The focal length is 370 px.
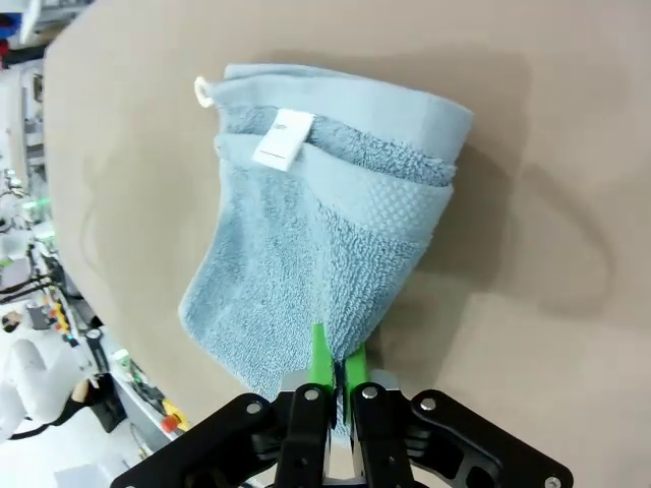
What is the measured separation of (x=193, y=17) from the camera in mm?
246

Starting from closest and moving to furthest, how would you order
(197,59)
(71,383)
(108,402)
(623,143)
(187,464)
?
(187,464), (623,143), (197,59), (71,383), (108,402)

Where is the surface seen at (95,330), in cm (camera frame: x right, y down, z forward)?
(-62.2, 21.7, 84.4)

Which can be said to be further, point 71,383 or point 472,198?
point 71,383

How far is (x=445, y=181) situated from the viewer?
0.401 ft

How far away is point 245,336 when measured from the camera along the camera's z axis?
0.21 meters

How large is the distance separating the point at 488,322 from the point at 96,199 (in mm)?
545

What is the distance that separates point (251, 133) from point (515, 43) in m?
0.14

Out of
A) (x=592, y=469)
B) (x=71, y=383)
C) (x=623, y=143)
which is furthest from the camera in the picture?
(x=71, y=383)

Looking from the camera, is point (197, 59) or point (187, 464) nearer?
point (187, 464)

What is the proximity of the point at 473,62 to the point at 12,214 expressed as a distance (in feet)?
10.16

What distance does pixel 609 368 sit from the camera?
13.3 cm

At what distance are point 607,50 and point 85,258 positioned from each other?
78.3 cm

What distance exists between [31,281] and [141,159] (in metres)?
2.20

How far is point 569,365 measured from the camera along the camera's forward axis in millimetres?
147

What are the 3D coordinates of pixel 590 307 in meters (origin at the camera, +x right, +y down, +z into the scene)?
(0.119, 0.026, 0.136)

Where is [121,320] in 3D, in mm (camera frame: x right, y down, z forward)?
(-343, 118, 548)

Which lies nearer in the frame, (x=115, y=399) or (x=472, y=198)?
(x=472, y=198)

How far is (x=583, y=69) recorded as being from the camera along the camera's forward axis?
11.1 centimetres

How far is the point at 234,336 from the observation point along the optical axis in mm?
219

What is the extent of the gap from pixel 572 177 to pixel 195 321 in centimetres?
23.0

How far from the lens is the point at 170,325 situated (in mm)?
405

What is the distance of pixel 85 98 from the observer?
1.456 ft
